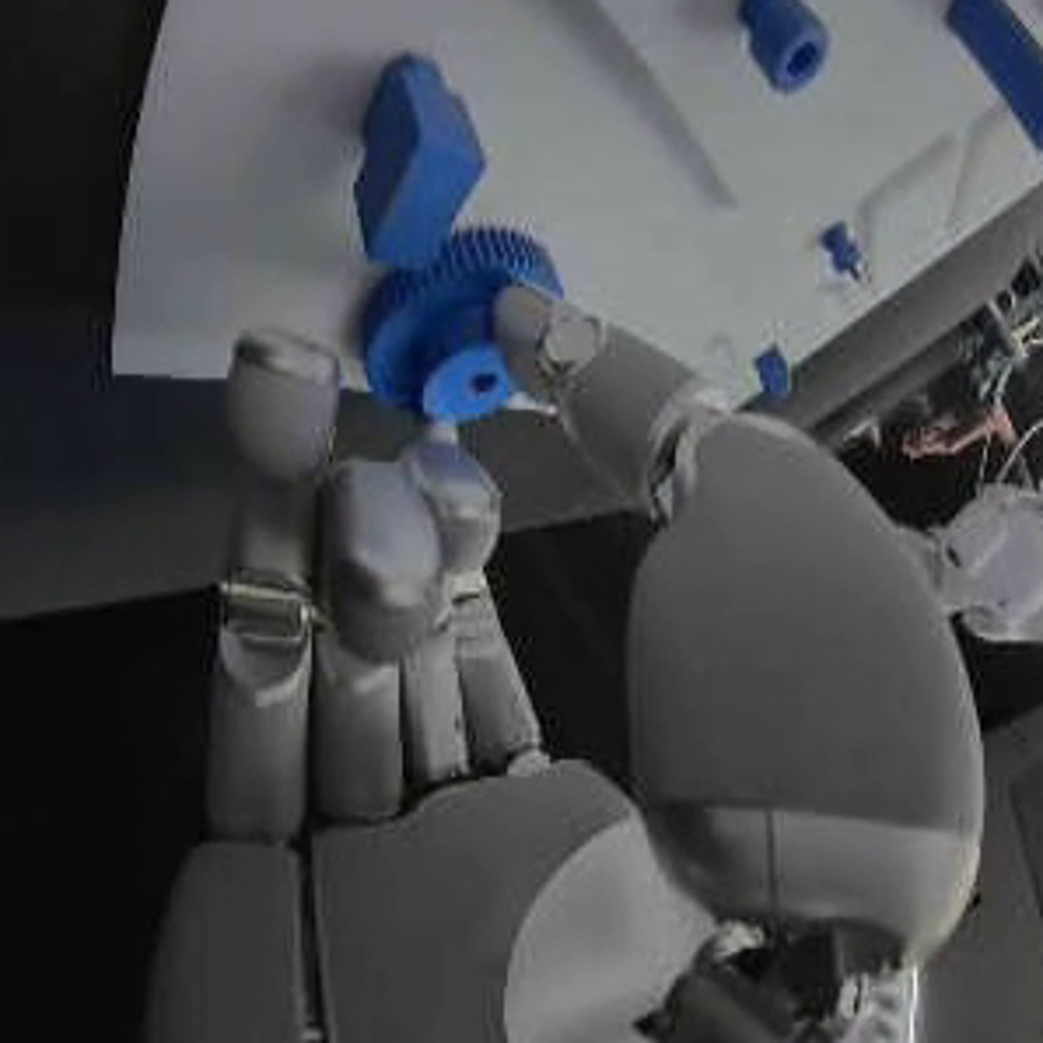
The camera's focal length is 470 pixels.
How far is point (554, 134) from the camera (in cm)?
9.6
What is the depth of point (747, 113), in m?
0.091
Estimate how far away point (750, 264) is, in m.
0.180
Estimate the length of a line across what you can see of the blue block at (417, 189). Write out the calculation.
Physical size ≈ 3.0 cm
Endpoints: (408, 268), (433, 63)
Size in pixels = √((433 - 408)² + (268 - 63)²) = 207 px
